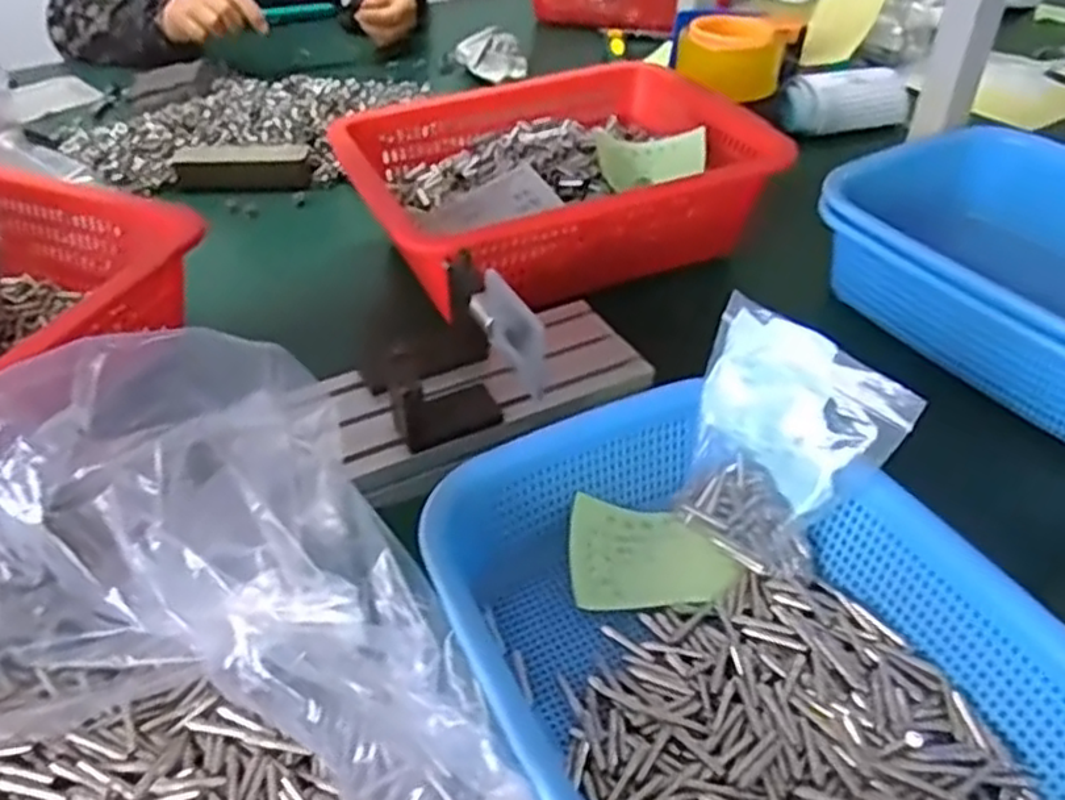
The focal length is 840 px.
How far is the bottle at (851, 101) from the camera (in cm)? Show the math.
Endpoints: (779, 108), (908, 94)
Physical span ≈ 12.6 cm
Span in pixels = √((908 − 779)² + (108 − 94)²) = 130 px
Distance from the camera = focal length × physical span / span in pixels = 840 × 12.6 / 130 = 81.4 cm
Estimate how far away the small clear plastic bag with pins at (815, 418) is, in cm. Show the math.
Endpoints: (836, 345), (714, 543)
Physical span ≈ 11.4 cm
Span in pixels = √((836 − 714)² + (543 − 345)²) = 233 px
Distance from the camera = focal length × physical span / span in pixels = 840 × 11.4 / 233 = 41.1 cm
